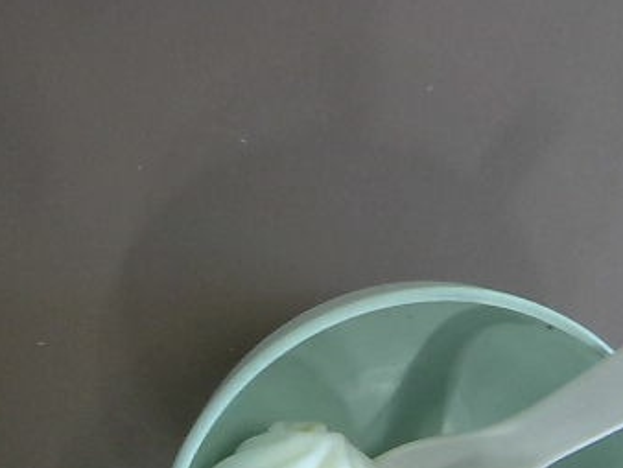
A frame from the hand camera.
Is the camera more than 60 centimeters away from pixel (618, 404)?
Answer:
No
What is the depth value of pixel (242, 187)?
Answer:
About 24.9 centimeters from the camera.
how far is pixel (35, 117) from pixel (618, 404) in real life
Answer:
It comes to 17.6 centimeters.
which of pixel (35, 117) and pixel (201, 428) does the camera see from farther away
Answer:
Probably pixel (35, 117).
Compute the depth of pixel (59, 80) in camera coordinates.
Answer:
23.7 centimeters.
